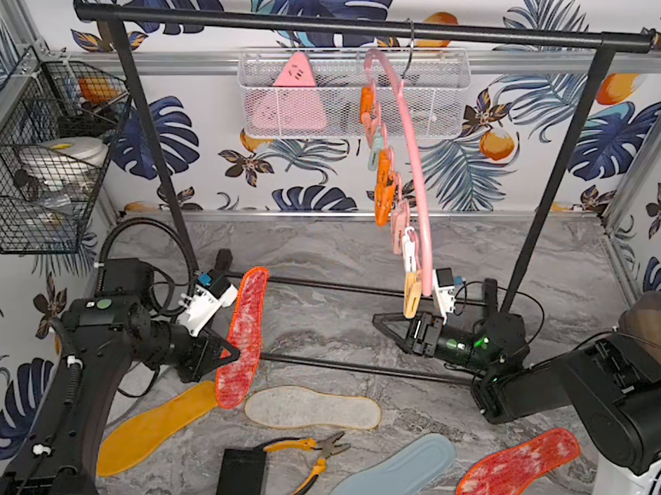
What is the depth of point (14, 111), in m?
0.837
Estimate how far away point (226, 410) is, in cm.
93.1
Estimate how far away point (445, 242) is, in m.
1.197
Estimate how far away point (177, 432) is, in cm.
91.0
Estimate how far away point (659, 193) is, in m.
1.099
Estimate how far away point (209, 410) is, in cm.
93.3
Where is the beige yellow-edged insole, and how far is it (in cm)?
(278, 407), 93.0 cm
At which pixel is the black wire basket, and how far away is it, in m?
(25, 172), 0.857 m
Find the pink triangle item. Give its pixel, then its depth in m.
(288, 105), 0.897 m
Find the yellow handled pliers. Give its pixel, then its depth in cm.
(330, 445), 88.4 cm
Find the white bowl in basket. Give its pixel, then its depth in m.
(68, 164), 0.813 m
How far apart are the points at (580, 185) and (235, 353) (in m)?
0.895
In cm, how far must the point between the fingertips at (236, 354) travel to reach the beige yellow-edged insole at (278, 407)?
17.7
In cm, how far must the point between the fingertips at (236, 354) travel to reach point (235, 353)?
0.9
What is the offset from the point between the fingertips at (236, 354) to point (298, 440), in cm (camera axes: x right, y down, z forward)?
8.9, 16.0, 8.7
